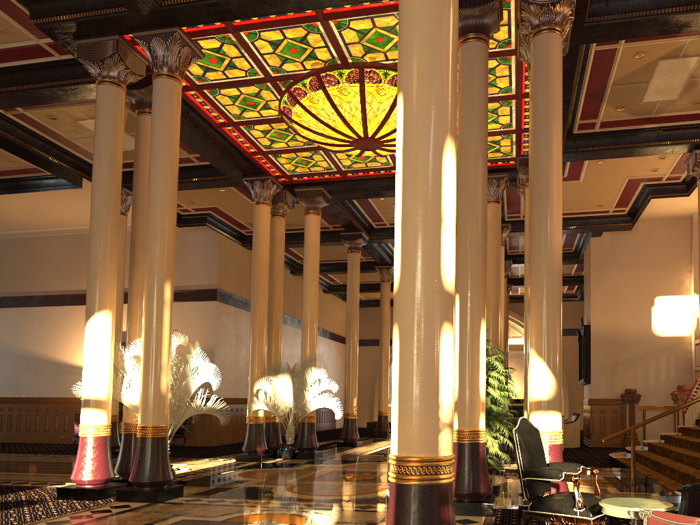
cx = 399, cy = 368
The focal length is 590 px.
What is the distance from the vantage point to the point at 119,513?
6.42 meters

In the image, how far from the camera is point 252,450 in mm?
12030

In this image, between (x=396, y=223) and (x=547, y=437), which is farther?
(x=547, y=437)

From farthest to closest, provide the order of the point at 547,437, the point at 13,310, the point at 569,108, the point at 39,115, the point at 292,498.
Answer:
the point at 13,310
the point at 39,115
the point at 569,108
the point at 292,498
the point at 547,437

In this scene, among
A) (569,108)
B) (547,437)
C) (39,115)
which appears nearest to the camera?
(547,437)

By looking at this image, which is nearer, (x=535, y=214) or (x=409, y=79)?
(x=409, y=79)

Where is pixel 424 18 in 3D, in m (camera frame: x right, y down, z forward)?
(0.13, -1.95, 3.31)

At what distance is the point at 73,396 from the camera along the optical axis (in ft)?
56.3

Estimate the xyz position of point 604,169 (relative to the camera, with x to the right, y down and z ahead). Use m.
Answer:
(4.39, -4.25, 12.73)

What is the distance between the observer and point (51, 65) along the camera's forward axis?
8.75 meters

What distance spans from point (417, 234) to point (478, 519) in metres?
3.79

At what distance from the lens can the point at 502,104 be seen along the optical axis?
390 inches

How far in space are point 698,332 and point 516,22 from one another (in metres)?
11.0

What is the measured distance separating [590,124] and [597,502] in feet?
27.2

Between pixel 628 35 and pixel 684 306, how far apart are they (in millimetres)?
10270

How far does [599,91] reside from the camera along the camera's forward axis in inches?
376

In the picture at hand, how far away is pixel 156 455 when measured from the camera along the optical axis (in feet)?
23.9

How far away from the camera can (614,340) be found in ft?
54.3

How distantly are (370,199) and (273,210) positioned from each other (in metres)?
2.62

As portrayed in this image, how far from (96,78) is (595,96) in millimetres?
7430

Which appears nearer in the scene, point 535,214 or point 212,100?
point 535,214

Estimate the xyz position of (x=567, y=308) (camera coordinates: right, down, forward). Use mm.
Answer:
(7934, -2787, 27722)

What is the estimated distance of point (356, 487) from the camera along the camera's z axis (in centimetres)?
852
